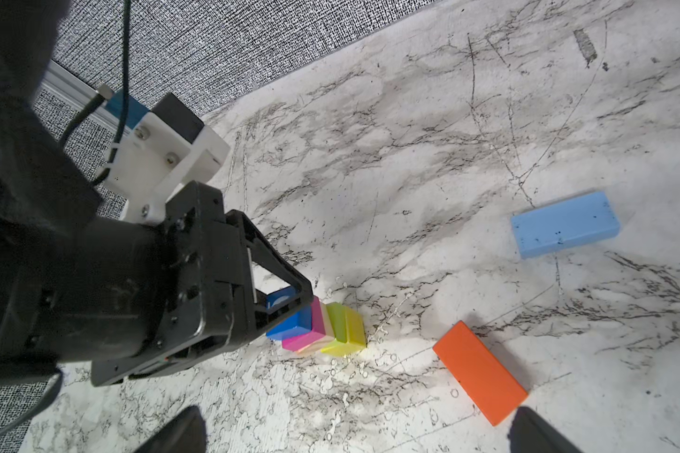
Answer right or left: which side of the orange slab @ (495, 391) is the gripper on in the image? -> left
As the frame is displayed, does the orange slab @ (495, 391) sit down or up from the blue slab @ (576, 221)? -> down
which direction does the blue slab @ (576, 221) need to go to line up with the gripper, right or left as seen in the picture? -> left
